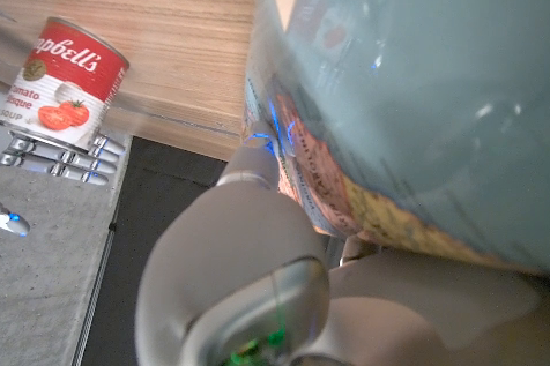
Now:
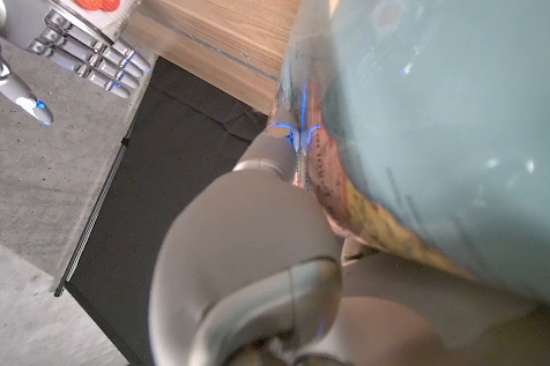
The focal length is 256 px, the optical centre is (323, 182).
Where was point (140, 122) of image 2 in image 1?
[125, 204]
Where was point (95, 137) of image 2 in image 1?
[81, 231]
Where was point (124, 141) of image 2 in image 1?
[111, 226]
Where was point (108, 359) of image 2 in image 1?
out of view
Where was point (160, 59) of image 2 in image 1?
[134, 139]
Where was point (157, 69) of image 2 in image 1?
[134, 150]
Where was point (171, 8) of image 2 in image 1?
[140, 98]
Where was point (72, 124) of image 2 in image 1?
[54, 224]
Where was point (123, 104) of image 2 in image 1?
[105, 190]
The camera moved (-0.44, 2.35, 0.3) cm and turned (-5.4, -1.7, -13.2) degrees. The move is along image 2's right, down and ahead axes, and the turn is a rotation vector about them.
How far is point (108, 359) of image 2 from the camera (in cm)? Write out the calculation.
In image 1: out of view, so can't triangulate
Depth ~ 142.3 cm
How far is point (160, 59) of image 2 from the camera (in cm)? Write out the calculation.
In image 1: (134, 139)
Lens distortion: small, but non-square pixels can throw off triangulation
Depth ~ 90.1 cm
